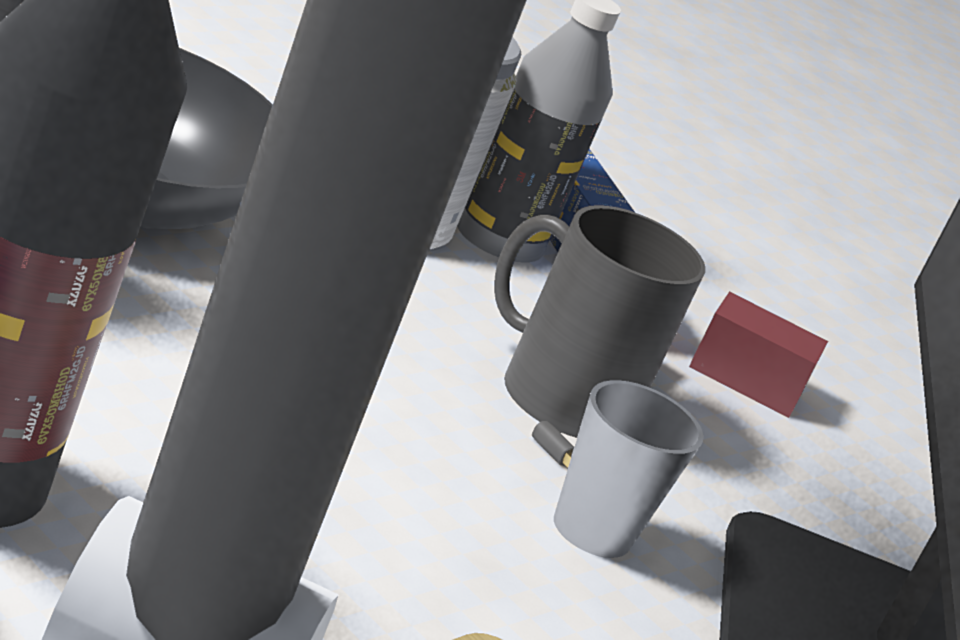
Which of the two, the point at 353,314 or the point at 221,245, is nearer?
the point at 353,314

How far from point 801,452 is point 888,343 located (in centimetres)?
22.2

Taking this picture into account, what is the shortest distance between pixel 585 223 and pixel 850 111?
0.73m

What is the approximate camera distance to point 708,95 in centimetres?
198.4

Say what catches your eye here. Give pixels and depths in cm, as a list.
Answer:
- block (758, 354): 152.1 cm
- plug (553, 442): 137.0 cm

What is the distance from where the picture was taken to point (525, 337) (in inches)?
55.67

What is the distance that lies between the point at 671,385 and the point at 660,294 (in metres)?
0.16

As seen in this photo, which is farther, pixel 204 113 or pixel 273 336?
pixel 204 113

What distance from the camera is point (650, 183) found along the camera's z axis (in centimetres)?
177.7

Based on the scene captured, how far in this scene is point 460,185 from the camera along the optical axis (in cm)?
151.7

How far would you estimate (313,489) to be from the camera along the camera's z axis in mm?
794

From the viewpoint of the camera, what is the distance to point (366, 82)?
688 mm

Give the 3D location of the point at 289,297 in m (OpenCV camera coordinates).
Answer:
(-0.060, -0.007, 0.736)

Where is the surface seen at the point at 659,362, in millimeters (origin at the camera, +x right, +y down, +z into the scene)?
(107, 25, 1403)

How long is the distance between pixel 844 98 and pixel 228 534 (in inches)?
54.99

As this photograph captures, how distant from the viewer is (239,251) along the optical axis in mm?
746

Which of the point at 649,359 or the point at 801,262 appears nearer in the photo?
the point at 649,359

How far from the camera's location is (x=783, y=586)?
4.355ft
